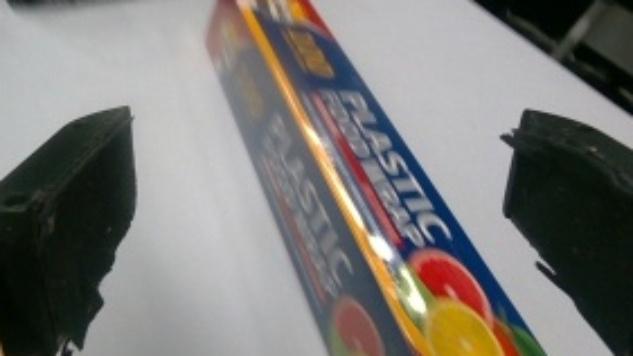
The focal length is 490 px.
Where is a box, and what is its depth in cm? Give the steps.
Position in the image: (336, 172)
Edges: (289, 254), (419, 165)
Size in pixels = √((419 - 289)² + (254 - 165)²) = 158 px
True size ≈ 7.3 cm
Distance from the camera = focal length × true size / size in pixels = 490 × 7.3 / 158 = 22.6 cm
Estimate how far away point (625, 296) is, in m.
0.069
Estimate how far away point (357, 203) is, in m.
0.197
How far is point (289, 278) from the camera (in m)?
0.227
